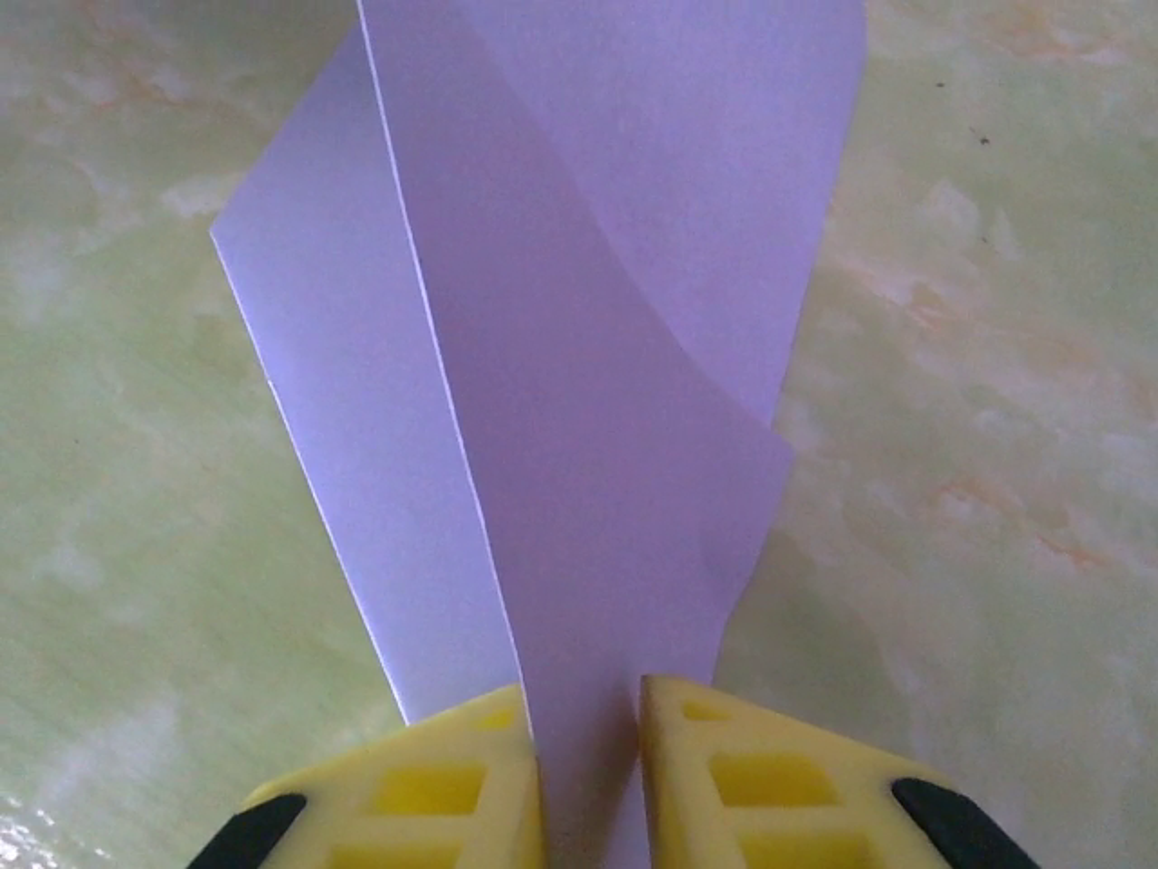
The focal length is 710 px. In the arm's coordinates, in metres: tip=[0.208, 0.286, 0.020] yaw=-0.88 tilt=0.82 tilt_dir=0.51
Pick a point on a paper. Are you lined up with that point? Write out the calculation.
Paper: pixel (605, 270)
Going straight down, the gripper lands at: (597, 711)
Gap right in the picture ≈ 0.002 m
Gap up in the picture ≈ 0.067 m
Picture right, in the arm's axes = (cos(yaw), sin(yaw)) = (cos(-0.88), sin(-0.88)) = (0.637, -0.771)
Picture up, in the arm's axes = (-sin(yaw), cos(yaw)) = (0.771, 0.637)
Move = gap right × picture right + gap up × picture up = 0.002 × (0.637, -0.771) + 0.067 × (0.771, 0.637) = (0.053, 0.041) m
New position = tip + move = (0.208, 0.286) + (0.053, 0.041) = (0.261, 0.327) m
Distance to move = √(0.053² + 0.041²) = 0.067 m
Lined up (within 0.02 m)? 0.067 ≥ 0.02, so no
